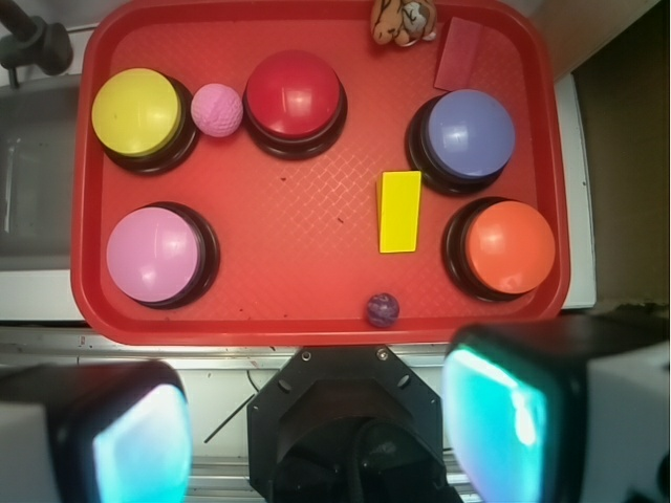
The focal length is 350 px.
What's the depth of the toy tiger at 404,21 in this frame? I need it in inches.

I'd estimate 11.0 inches.

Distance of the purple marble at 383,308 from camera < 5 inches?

no

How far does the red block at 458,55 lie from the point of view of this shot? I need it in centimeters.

Its depth is about 29.4 centimeters.

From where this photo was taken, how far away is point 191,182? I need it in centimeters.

Somewhere near 28.9 centimeters.

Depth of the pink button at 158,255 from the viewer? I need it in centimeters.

About 25.0 centimeters.

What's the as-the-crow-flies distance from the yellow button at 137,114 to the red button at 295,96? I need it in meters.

Somewhere around 0.122 meters.

